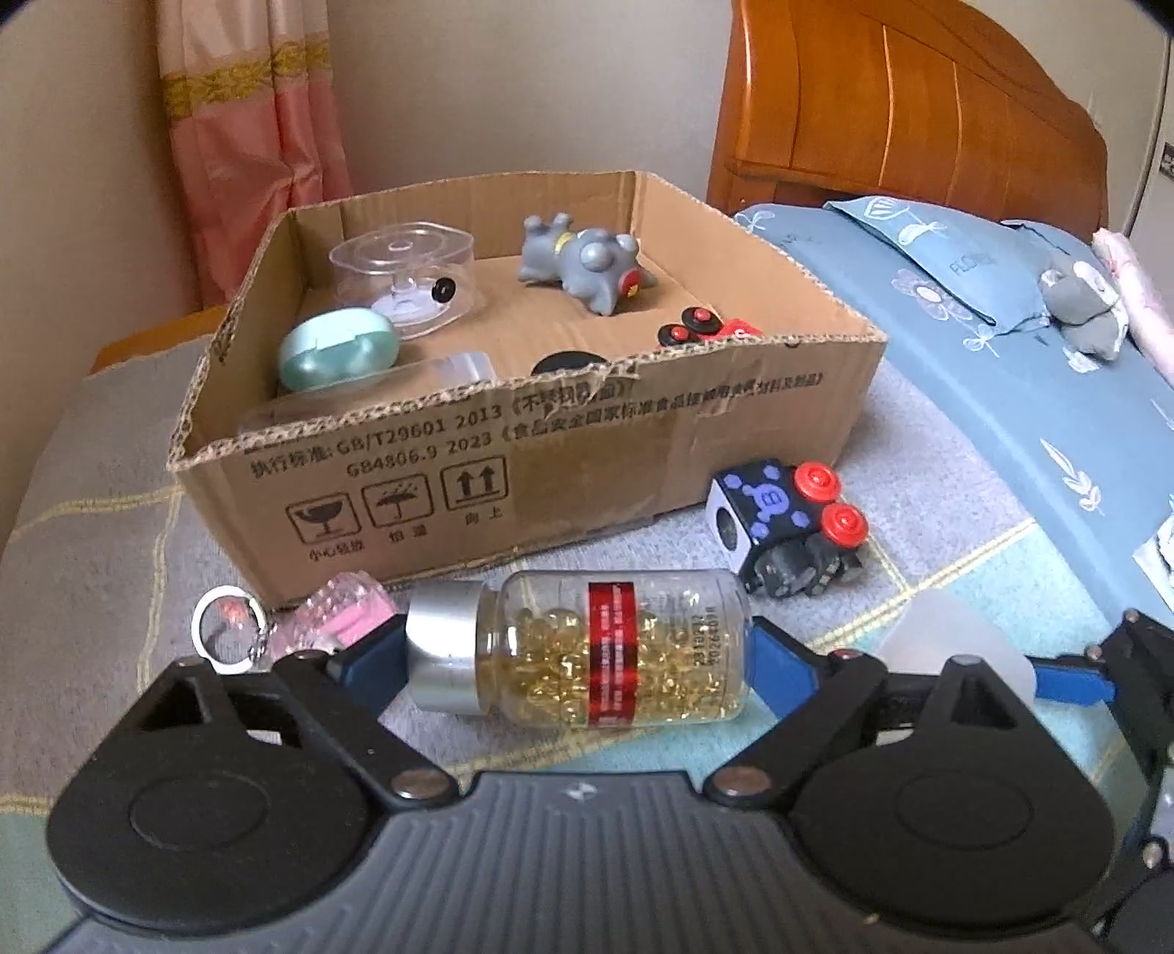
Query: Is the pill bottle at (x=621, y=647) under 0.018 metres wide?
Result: nope
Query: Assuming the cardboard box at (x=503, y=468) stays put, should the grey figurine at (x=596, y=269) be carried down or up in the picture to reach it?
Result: down
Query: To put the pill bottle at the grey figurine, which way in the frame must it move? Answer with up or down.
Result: up
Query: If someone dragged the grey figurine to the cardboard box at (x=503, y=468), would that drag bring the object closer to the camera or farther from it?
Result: closer
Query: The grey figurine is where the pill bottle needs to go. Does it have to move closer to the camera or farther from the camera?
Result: farther
